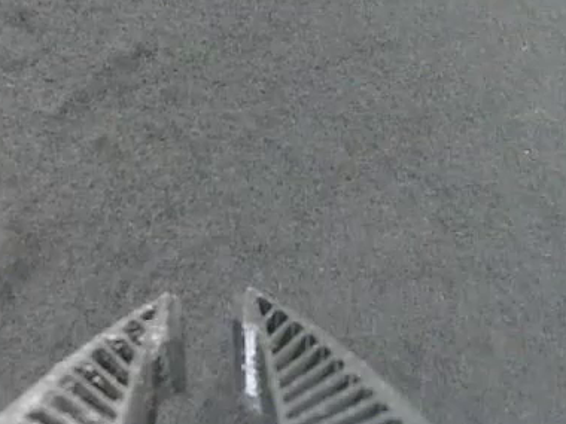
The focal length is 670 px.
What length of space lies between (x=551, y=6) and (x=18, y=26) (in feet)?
0.68

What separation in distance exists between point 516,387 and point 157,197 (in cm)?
11.8

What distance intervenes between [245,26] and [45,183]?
0.09 m

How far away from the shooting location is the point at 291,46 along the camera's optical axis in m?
0.22

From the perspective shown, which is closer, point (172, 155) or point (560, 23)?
point (172, 155)

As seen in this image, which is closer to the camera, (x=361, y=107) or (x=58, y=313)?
(x=58, y=313)

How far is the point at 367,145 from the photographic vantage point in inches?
8.60

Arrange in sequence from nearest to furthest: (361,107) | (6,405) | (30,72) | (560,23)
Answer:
(6,405)
(30,72)
(361,107)
(560,23)

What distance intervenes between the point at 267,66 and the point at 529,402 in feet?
0.42

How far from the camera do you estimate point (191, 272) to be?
179 mm

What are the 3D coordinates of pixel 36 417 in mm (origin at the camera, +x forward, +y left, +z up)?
(93, 35, -29)

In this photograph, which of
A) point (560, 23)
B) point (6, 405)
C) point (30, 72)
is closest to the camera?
point (6, 405)

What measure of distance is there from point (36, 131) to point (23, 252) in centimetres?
3.4

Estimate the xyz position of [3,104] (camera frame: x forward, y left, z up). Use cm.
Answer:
(17.7, 7.5, 2.9)

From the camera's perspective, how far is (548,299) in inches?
8.71

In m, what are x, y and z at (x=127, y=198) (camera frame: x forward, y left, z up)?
(0.180, 0.042, 0.004)

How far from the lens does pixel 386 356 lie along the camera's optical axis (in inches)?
7.54

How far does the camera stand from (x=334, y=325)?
7.45 inches

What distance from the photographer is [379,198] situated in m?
0.21

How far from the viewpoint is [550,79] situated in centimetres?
26.3

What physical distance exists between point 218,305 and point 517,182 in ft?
0.39

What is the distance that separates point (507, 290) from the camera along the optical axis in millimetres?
217
